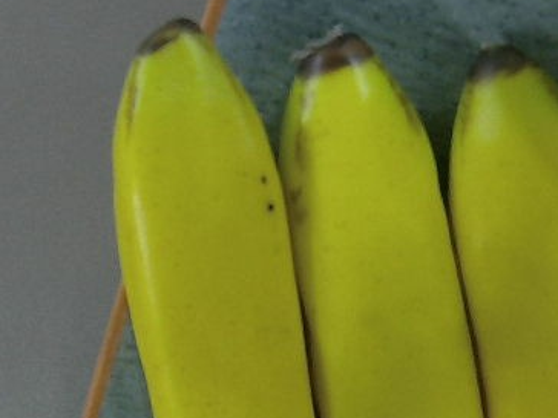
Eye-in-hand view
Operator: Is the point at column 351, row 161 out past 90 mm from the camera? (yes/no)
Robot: Yes.
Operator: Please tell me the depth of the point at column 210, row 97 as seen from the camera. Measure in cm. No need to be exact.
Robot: The point at column 210, row 97 sits about 14 cm away.
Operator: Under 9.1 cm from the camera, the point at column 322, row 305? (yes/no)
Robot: No.
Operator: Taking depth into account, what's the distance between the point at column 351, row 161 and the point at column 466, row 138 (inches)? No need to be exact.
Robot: Best guess: 1 in.
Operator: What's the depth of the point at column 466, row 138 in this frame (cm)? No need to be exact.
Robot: Close to 15 cm.
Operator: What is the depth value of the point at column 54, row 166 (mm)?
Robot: Somewhere near 246 mm.
